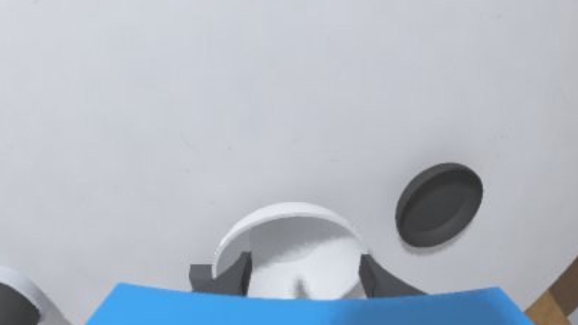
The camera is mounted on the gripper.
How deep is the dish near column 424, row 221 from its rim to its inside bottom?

1.5 centimeters

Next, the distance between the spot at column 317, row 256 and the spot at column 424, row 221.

9.9 centimeters

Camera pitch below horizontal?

59°

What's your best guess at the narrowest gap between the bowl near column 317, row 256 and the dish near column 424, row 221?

3.6 centimeters

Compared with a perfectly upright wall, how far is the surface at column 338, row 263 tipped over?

33°

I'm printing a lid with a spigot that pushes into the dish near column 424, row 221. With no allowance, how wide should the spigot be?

8.0 centimeters

